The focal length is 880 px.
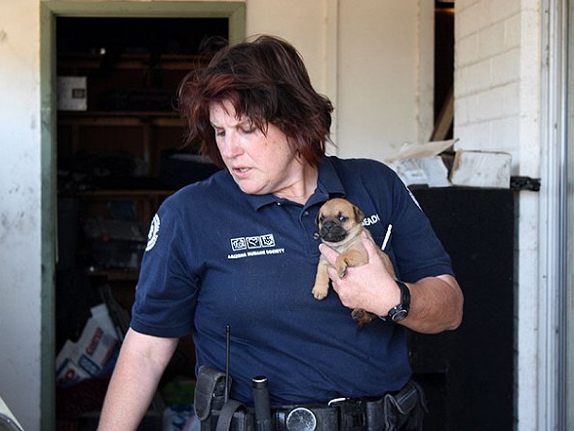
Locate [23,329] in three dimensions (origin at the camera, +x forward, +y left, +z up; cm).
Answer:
(473, 142, -61)

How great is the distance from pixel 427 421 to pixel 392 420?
169 cm

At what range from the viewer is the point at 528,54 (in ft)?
11.3

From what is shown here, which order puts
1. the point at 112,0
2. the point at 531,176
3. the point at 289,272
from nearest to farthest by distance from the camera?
the point at 289,272 → the point at 531,176 → the point at 112,0

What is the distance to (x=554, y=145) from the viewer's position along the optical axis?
11.2ft

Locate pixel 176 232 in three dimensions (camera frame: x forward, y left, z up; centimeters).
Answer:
(185, 23, -4)

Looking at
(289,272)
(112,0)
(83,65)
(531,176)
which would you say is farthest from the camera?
(83,65)

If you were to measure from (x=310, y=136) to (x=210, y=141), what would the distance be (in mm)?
247

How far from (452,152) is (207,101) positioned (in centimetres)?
222

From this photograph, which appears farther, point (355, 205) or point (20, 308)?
point (20, 308)

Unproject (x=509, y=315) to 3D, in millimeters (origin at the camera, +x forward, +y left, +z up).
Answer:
(3476, -872, -392)

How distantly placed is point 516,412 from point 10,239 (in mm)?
2750

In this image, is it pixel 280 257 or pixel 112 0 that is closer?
pixel 280 257

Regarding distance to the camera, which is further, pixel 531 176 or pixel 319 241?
pixel 531 176

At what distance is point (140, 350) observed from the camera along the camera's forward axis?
1.89m

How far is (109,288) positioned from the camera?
6283 mm

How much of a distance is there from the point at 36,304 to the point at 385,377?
326 centimetres

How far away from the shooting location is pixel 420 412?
1.95 metres

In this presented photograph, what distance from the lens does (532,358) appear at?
347cm

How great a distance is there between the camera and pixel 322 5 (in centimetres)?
474

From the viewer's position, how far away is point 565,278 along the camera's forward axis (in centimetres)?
340

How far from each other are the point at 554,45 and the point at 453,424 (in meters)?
1.50

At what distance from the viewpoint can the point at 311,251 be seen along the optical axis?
1.86 meters
